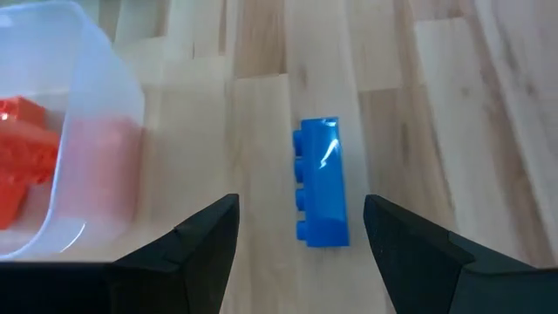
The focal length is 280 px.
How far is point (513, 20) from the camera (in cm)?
18.5
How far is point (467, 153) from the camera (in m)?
0.17
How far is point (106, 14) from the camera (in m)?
0.23
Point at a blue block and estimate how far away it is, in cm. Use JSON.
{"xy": [322, 182], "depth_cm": 13.8}
